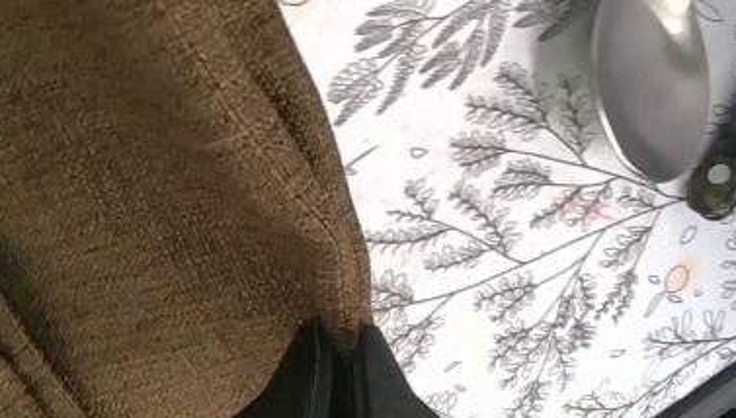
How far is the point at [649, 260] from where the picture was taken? 24.1 cm
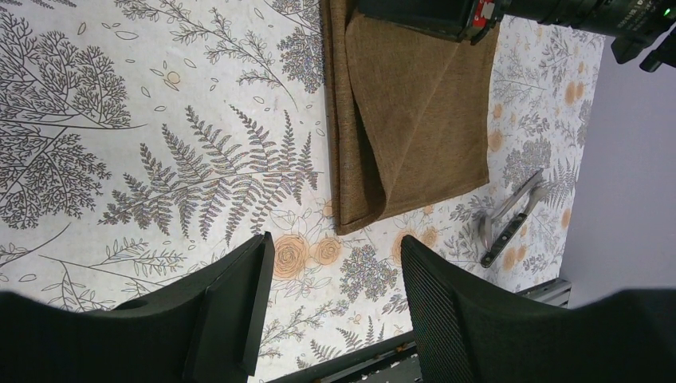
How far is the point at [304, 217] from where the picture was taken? 29.4 cm
